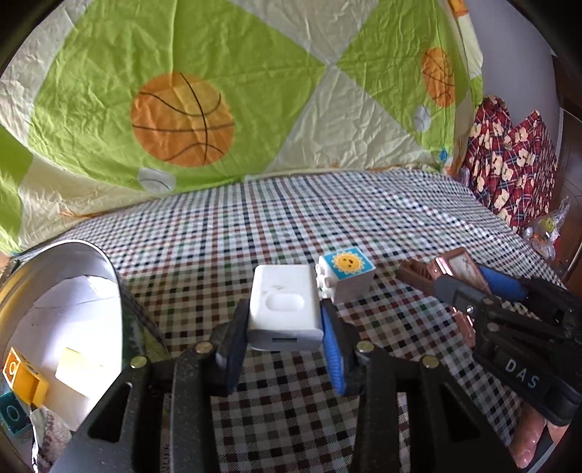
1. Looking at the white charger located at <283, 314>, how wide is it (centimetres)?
3.5
